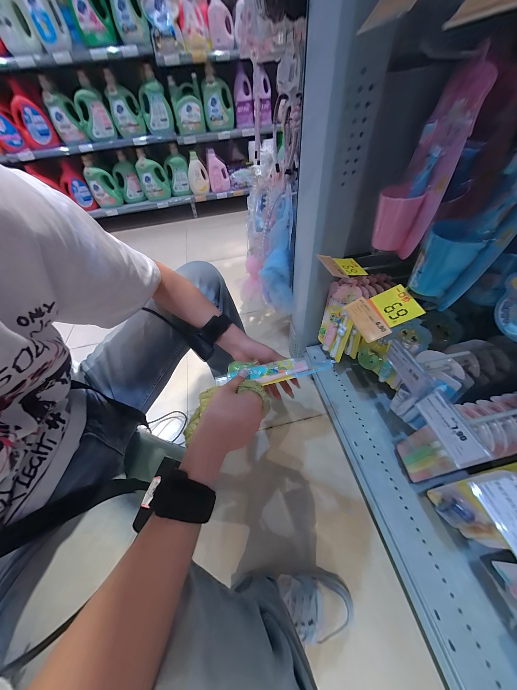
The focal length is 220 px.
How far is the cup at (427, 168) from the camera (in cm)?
34.5
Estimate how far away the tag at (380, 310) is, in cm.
36.3
